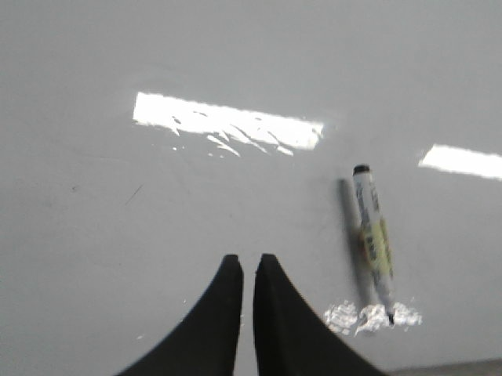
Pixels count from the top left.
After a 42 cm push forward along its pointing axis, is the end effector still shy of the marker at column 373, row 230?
No.
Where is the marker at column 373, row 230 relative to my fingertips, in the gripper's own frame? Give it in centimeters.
Right: 10 cm, then down: 8 cm, then forward: 17 cm.
